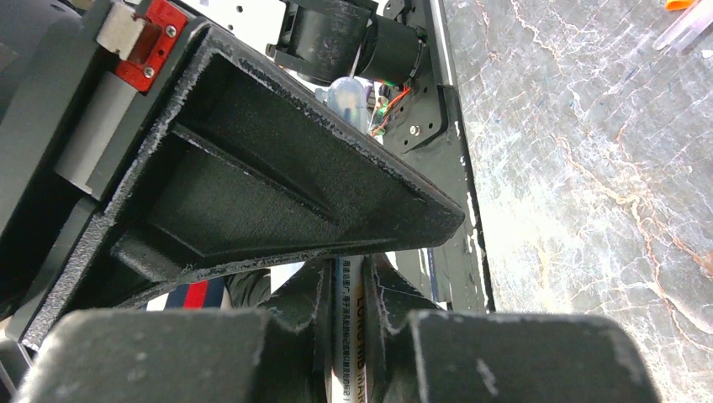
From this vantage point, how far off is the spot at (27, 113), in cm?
Maybe 7.6 cm.
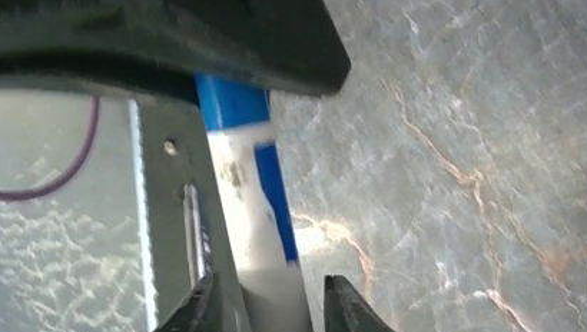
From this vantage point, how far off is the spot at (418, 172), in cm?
Maybe 27.6 cm.
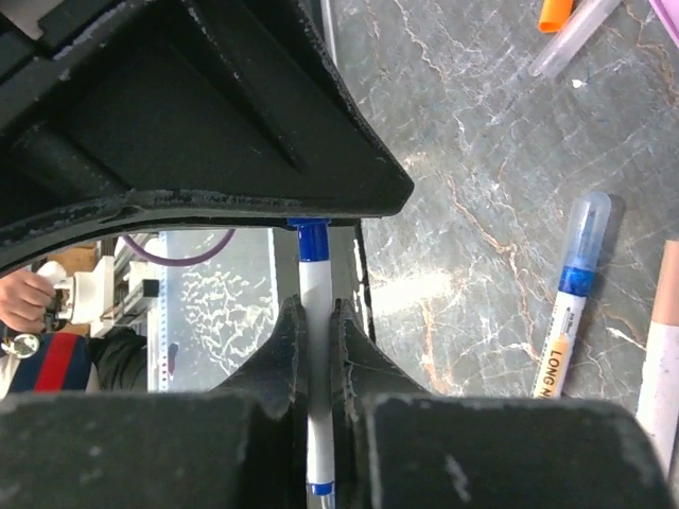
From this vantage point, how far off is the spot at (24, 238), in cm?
Maybe 7.6 cm.
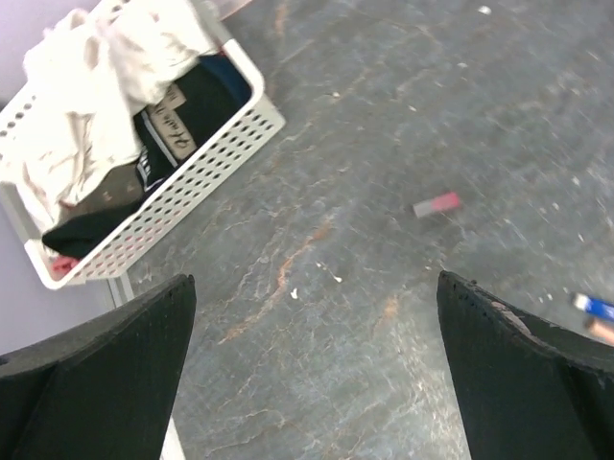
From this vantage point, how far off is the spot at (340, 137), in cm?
Maybe 41.4 cm.
